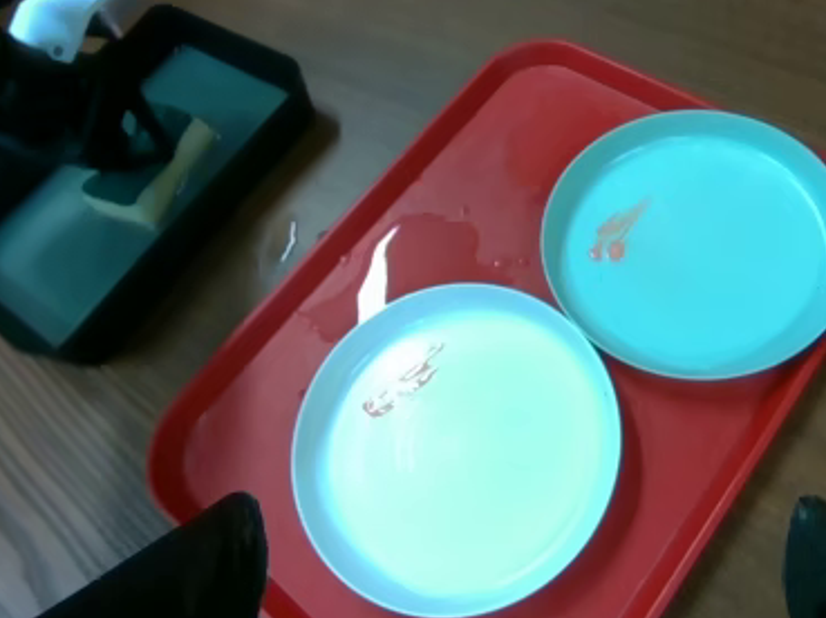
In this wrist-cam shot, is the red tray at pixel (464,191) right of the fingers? No.
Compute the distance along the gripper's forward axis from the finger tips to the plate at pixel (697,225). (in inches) 13.9 inches.
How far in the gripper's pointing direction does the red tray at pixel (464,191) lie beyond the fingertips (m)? 0.402 meters.
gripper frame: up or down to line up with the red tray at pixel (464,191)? Down.
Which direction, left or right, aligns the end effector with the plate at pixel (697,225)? Right.
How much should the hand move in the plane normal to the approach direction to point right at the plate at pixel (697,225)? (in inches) Right: 4.2 inches, down: 3.8 inches.
